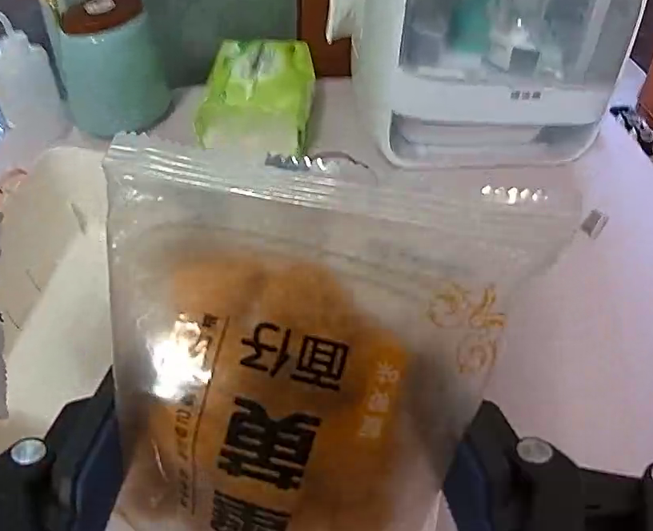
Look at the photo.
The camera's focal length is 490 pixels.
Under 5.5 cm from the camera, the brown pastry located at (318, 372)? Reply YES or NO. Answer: NO
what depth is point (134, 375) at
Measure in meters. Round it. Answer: Maybe 0.09 m.
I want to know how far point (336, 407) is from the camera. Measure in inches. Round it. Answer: The depth is 3 in.
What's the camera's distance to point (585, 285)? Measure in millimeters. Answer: Depth: 394 mm.
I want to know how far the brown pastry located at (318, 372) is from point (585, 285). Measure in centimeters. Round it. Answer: It comes to 39 cm.
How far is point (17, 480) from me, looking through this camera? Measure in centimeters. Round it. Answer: About 6 cm.
